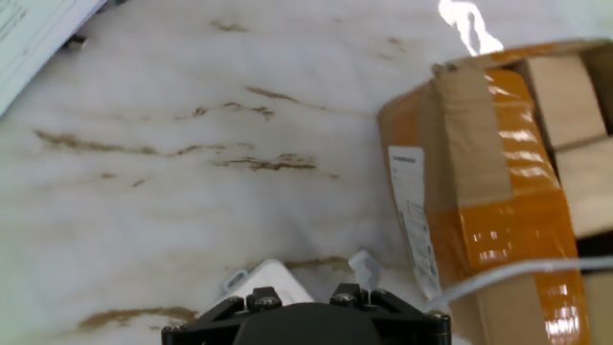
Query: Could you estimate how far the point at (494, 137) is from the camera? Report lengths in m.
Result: approx. 0.260 m
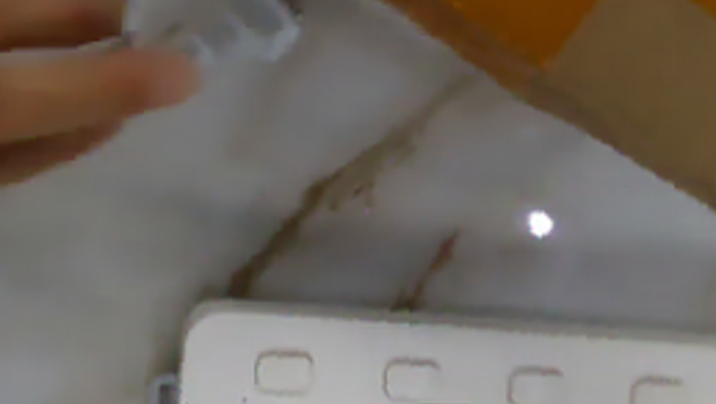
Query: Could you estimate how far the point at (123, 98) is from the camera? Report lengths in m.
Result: approx. 0.297 m
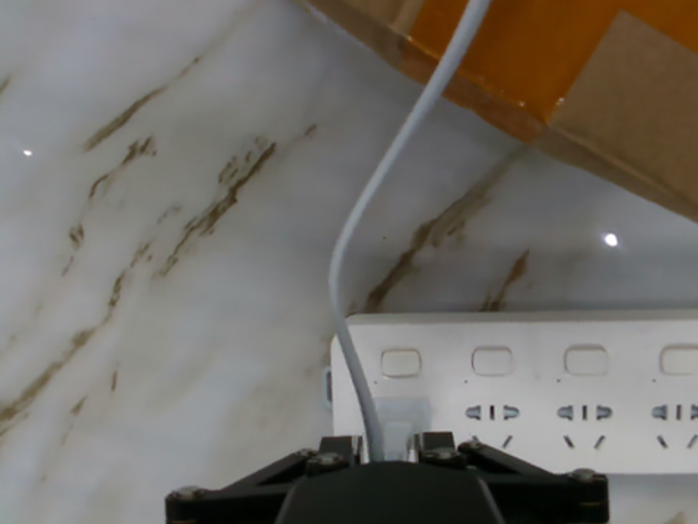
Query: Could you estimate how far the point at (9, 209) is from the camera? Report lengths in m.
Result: approx. 0.353 m
